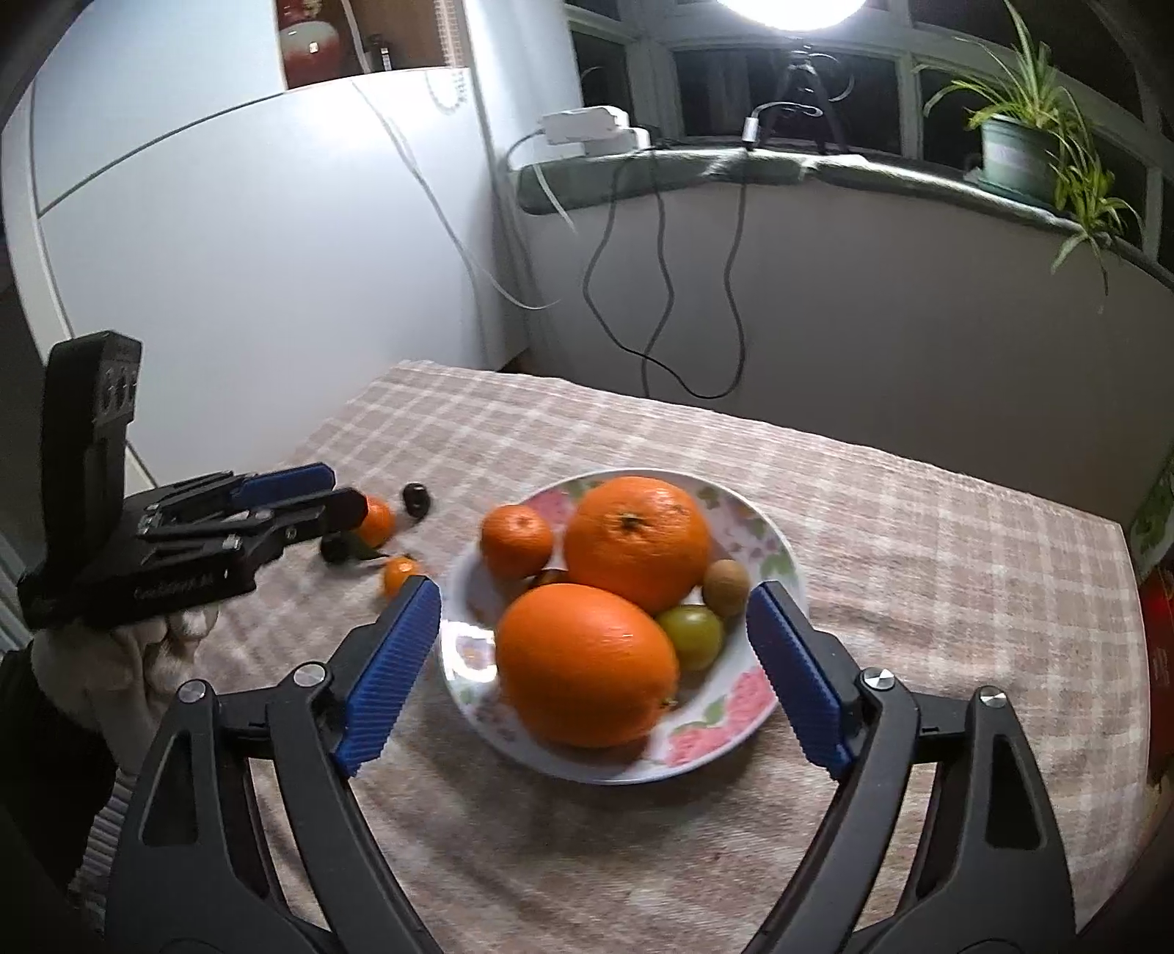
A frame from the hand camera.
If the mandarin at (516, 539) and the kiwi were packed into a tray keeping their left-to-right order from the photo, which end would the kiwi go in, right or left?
right

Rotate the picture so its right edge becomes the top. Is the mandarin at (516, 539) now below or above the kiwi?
below

